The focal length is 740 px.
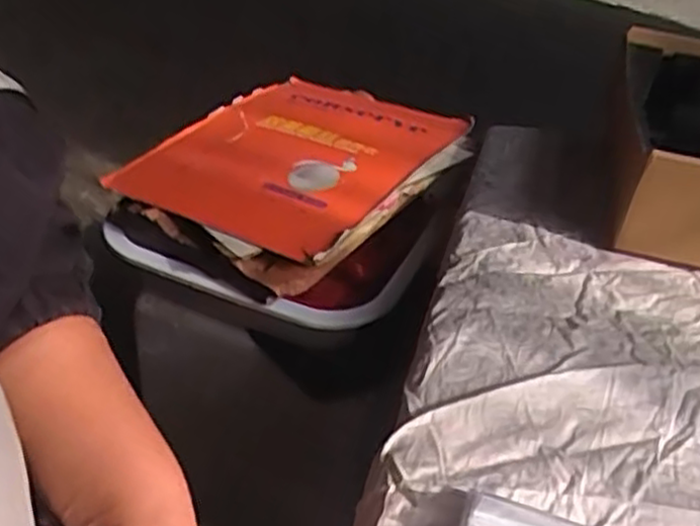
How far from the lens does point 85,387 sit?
32.9 cm

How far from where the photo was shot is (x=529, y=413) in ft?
1.466

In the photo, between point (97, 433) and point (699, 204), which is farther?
point (699, 204)

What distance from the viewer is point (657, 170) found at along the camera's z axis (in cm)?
55.4

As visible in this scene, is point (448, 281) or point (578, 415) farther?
point (448, 281)

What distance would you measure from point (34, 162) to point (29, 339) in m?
0.081

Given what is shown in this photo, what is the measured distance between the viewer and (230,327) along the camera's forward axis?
2.289 feet

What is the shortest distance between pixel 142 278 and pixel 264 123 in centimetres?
20.9

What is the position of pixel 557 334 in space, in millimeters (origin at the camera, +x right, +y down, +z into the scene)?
(143, 49, 507)

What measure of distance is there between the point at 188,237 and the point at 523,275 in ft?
0.926

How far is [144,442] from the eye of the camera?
0.328 m

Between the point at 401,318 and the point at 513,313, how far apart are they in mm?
133

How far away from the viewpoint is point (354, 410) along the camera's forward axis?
0.678m

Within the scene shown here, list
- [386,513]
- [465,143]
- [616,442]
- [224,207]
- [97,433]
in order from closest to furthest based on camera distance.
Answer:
[97,433] < [386,513] < [616,442] < [224,207] < [465,143]

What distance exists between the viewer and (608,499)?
1.304 ft

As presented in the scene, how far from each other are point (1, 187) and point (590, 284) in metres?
0.416

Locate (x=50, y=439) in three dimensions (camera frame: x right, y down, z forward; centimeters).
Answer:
(-12.6, 7.4, 31.1)

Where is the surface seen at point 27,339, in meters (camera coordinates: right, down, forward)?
(-0.144, 0.034, 0.331)

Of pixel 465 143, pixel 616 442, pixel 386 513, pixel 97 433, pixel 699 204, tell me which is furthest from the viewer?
pixel 465 143

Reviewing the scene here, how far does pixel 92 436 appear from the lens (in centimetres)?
31.6

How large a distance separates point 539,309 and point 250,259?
23.2 cm

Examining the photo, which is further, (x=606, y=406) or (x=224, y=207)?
(x=224, y=207)

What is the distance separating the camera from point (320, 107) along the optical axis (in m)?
0.829
